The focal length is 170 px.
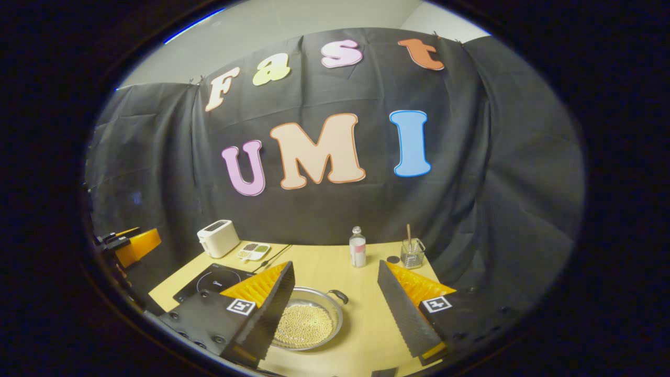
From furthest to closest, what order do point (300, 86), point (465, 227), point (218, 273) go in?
point (465, 227)
point (300, 86)
point (218, 273)

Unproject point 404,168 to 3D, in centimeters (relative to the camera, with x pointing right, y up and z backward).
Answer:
(27.6, 10.8, -63.0)

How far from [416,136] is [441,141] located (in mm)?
120

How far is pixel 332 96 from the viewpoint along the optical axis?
579mm

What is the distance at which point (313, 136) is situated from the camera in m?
0.641

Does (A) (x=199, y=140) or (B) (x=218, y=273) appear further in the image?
(A) (x=199, y=140)

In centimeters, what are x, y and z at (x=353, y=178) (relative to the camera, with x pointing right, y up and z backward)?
(7.0, 6.2, -67.0)

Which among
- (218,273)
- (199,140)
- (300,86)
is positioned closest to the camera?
(218,273)

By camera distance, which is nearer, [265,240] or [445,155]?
[445,155]

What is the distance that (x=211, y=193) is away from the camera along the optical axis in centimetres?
81.3

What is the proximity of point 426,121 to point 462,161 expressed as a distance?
0.851 feet

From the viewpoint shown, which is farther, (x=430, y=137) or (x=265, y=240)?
(x=265, y=240)

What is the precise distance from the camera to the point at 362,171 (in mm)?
656

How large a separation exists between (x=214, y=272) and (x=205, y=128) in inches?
34.97

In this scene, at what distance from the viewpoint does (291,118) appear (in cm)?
62.7

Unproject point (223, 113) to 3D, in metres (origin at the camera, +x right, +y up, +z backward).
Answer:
(-0.609, 0.489, -0.663)

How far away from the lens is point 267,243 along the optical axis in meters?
0.829

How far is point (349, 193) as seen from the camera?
2.269 feet

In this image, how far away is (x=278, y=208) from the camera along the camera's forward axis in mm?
760

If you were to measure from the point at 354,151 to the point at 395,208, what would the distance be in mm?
320

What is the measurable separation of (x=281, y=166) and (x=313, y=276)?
1.752ft

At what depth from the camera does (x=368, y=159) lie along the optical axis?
64.0 centimetres

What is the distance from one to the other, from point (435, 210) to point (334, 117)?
629 millimetres
